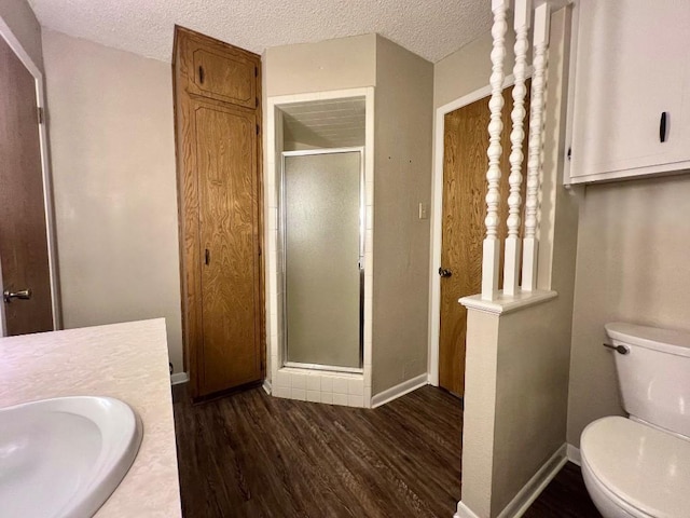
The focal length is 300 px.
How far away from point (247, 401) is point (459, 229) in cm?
194

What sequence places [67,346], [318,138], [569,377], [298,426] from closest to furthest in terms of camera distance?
[67,346]
[569,377]
[298,426]
[318,138]

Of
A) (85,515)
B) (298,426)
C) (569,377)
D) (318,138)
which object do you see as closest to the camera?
(85,515)

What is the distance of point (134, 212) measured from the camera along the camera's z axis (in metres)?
2.16

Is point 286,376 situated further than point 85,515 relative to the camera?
Yes

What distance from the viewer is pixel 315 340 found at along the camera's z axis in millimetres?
2314

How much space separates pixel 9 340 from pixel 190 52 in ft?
6.03

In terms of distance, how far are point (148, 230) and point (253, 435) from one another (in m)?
1.60

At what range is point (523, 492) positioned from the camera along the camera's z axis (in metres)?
1.33

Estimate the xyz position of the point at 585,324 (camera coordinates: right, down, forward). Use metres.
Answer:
(1.22, 0.33, 1.54)

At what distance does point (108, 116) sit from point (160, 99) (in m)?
0.35

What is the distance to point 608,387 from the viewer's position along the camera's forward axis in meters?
1.46

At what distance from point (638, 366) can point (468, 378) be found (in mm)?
670

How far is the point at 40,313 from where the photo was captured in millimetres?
1673

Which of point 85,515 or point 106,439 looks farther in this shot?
point 106,439

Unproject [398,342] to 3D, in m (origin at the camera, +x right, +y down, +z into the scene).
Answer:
(0.39, 0.61, 2.22)

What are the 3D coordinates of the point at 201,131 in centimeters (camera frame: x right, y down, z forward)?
(-95, -85, 200)

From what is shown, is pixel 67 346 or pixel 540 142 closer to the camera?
pixel 67 346

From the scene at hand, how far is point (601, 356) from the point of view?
58.4 inches

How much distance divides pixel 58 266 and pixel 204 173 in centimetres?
110

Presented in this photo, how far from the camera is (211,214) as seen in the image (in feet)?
6.80

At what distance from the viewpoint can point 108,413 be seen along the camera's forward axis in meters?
0.62

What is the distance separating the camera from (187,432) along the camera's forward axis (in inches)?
71.5
